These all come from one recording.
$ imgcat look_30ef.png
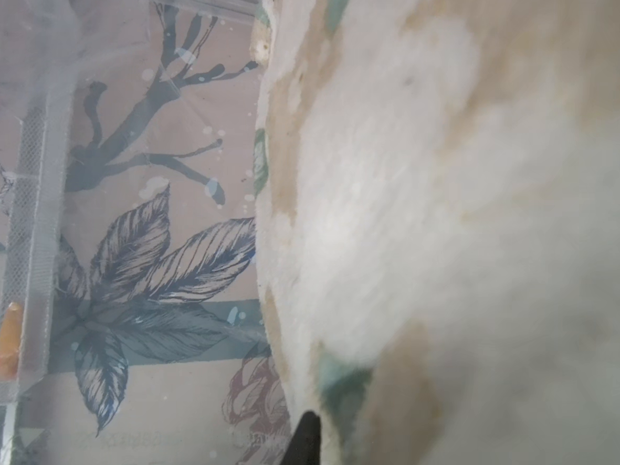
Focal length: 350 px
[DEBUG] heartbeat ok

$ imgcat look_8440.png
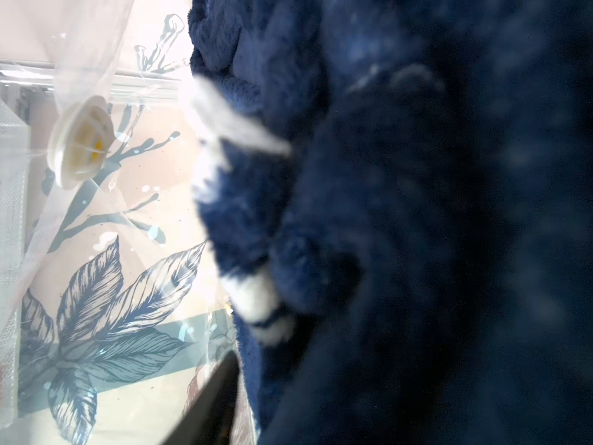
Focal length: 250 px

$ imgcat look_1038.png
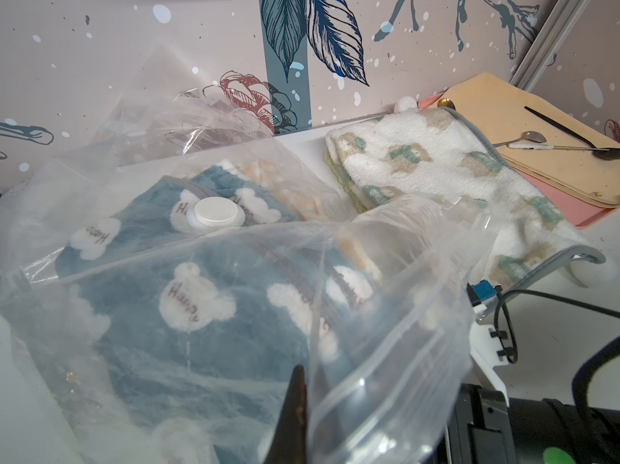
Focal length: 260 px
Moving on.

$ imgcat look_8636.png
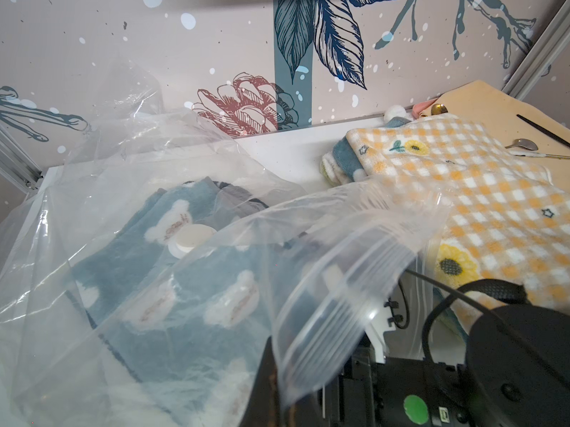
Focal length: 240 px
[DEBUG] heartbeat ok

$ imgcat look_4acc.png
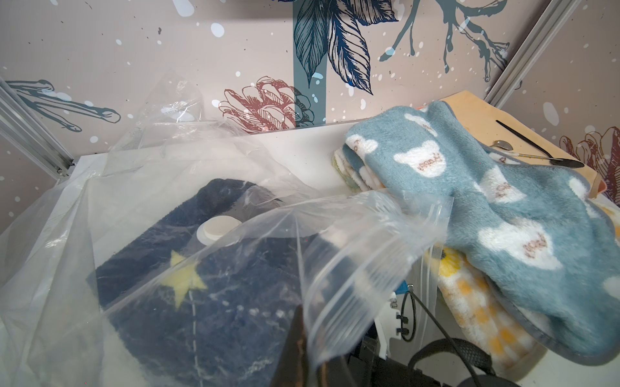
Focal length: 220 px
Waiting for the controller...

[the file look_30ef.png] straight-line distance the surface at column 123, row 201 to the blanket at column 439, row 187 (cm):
57.9
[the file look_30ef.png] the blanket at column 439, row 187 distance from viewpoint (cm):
5.5
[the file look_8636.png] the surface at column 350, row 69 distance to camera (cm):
54.3
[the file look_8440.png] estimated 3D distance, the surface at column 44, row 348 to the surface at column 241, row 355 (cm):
55.1
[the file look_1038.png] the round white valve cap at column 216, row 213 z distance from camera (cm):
29.6
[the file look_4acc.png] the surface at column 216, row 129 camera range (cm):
53.1
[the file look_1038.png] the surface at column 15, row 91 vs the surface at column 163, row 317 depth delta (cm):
15.2
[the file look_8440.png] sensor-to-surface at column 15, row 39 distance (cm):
41.7
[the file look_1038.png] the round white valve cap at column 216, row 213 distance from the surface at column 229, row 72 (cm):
31.8
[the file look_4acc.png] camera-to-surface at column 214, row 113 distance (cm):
52.9
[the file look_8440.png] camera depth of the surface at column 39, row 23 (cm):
40.5
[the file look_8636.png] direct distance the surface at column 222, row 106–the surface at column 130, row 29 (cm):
19.1
